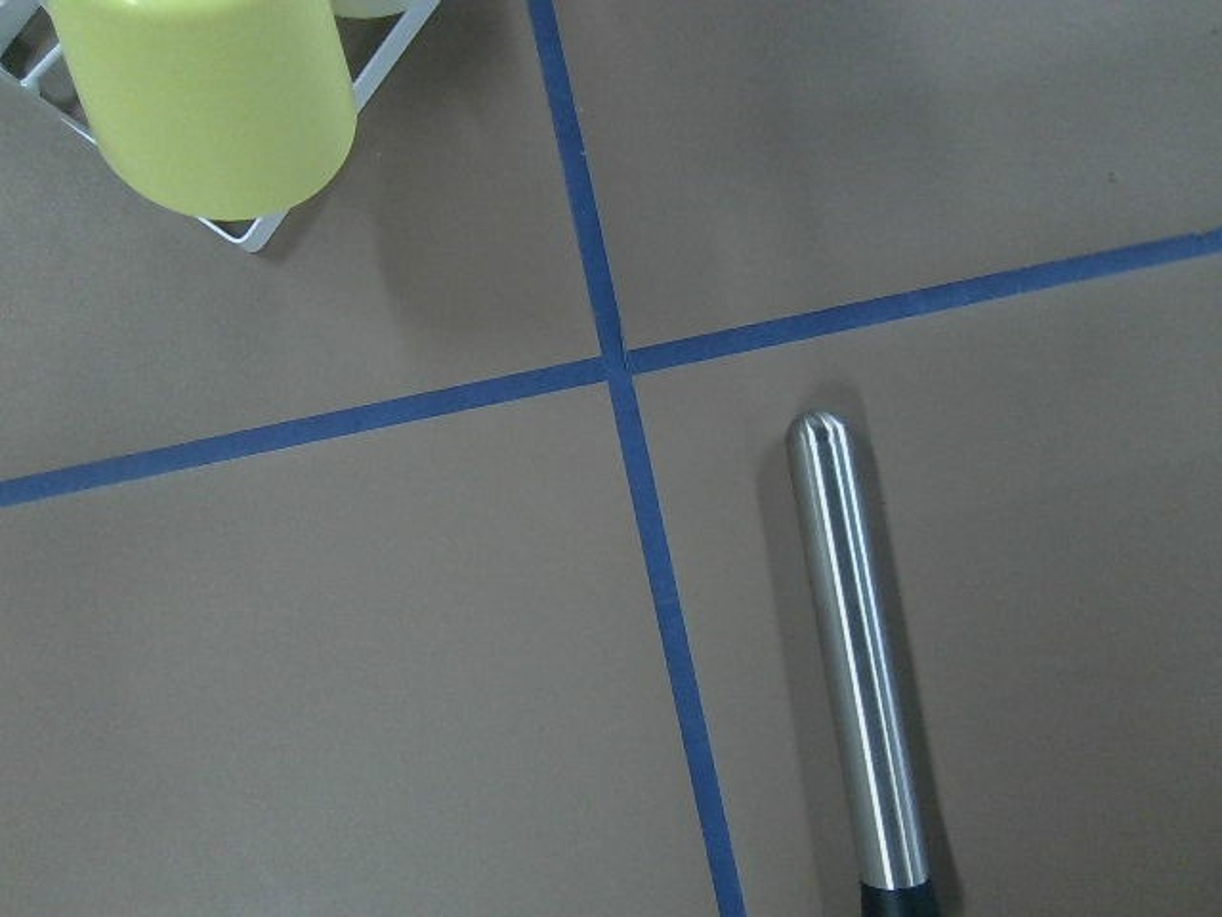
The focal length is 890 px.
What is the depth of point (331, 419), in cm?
34.4
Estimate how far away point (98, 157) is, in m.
0.35
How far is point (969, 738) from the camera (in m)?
0.34
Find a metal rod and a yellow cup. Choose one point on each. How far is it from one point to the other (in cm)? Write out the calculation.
Metal rod: at (888, 839), depth ≈ 32.4 cm
Yellow cup: at (218, 104), depth ≈ 22.4 cm
Difference across the image ≈ 30.3 cm
Depth difference = 32.4 − 22.4 = 10.0 cm
Distance = √(difference across the image² + depth difference²) = √(30.3² + 10.0²) = 31.9 cm
